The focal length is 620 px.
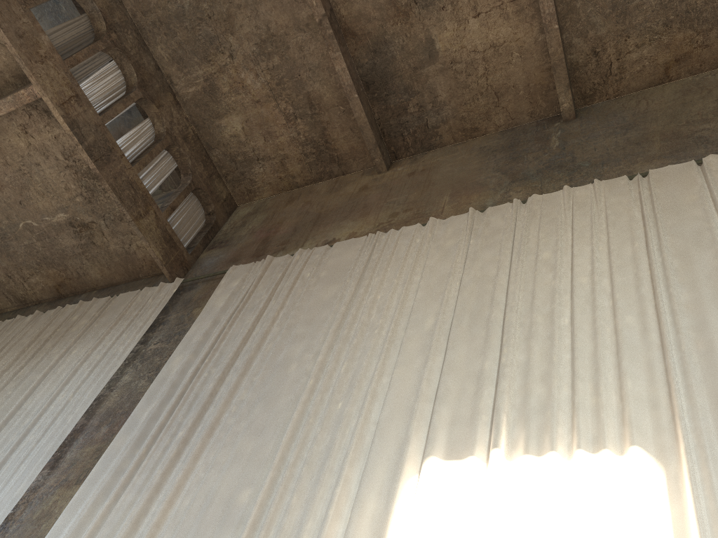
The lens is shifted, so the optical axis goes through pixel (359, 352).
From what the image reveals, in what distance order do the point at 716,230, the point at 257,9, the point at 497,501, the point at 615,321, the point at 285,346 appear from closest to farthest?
1. the point at 497,501
2. the point at 615,321
3. the point at 716,230
4. the point at 285,346
5. the point at 257,9

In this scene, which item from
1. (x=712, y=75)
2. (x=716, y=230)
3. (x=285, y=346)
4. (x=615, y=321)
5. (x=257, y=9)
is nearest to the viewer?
(x=615, y=321)

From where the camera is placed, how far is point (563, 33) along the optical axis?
914 centimetres

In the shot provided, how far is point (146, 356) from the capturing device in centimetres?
915

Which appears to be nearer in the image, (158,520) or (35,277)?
(158,520)

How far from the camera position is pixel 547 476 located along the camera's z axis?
15.2ft

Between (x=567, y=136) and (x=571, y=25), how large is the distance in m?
1.59

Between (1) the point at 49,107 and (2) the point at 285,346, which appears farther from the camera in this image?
(1) the point at 49,107

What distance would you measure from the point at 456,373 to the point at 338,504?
1.70m

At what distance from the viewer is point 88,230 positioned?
1114cm

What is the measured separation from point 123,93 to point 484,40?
610 centimetres

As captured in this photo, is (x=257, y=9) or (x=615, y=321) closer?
(x=615, y=321)

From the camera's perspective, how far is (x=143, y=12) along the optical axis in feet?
34.3

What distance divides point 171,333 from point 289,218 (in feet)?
10.3

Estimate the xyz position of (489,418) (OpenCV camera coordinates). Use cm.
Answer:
(114, 58, 537)

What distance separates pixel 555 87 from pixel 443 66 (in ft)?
5.88

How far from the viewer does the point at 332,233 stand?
32.4ft

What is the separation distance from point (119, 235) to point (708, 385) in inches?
382

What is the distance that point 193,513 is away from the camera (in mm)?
5879

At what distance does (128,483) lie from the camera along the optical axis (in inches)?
263

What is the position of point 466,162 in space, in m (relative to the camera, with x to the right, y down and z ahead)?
(1.73, -3.06, 9.93)

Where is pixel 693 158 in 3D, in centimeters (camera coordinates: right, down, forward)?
(404, -234, 744)

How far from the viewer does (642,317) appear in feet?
18.2
